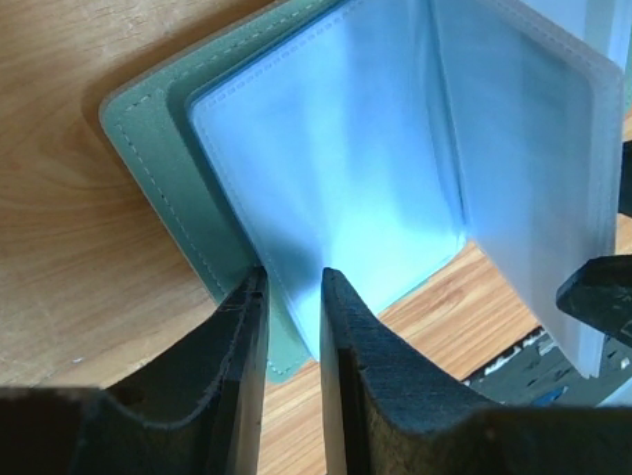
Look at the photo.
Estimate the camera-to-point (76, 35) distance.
99 millimetres
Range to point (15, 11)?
92 millimetres
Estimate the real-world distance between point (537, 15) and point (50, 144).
94 millimetres
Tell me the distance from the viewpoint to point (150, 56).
108 millimetres
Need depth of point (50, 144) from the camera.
107 millimetres
